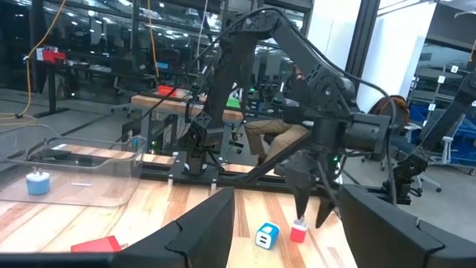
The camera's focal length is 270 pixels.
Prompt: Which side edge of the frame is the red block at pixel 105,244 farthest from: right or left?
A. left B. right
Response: B

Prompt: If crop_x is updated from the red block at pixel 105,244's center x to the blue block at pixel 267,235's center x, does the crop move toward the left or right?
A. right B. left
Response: A

